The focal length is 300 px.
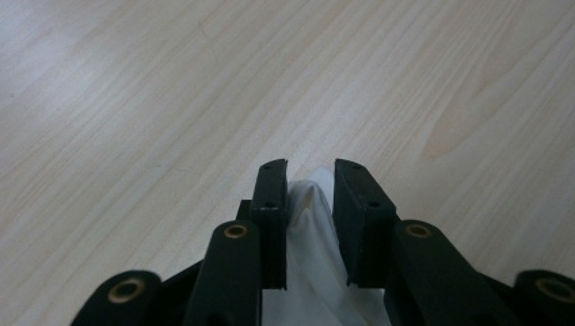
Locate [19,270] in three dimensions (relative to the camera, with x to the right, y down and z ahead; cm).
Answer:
(-14.4, 5.8, 15.7)

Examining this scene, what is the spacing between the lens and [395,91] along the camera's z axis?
0.166 meters

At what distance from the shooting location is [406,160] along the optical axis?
0.153m

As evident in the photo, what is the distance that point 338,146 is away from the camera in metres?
0.160

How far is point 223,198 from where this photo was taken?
15.8 centimetres

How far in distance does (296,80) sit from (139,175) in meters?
0.106

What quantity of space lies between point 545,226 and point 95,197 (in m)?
0.232

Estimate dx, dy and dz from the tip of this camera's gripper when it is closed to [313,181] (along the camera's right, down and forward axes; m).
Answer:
(0.003, 0.001, 0.030)

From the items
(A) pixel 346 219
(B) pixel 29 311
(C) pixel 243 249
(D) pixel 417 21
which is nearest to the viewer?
(C) pixel 243 249

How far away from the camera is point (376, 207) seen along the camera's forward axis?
0.076 meters

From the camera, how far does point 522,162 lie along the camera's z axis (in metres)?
0.147

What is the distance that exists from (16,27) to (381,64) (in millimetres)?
258

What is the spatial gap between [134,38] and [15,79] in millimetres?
85

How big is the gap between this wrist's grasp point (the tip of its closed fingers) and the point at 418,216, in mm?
66

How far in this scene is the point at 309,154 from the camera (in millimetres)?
160

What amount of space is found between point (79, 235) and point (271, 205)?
139 millimetres

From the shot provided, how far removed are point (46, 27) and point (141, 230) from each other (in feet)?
0.562

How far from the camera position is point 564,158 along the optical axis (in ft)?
0.479

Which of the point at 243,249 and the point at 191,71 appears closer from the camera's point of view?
the point at 243,249

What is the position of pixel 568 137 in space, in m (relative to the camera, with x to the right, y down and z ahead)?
(0.143, -0.013, 0.149)

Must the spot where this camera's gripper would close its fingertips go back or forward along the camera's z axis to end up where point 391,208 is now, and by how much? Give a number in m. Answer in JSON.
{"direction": "back", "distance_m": 0.038}

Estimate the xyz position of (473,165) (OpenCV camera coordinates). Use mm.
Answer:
(95, 1, 149)

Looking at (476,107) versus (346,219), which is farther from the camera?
(476,107)

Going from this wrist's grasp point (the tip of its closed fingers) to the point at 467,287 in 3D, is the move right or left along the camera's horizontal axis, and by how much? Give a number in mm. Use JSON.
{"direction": "right", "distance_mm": 23}

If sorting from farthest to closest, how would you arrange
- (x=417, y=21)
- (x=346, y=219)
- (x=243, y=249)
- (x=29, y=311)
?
1. (x=417, y=21)
2. (x=29, y=311)
3. (x=346, y=219)
4. (x=243, y=249)

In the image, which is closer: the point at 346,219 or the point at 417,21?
the point at 346,219

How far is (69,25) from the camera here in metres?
0.208
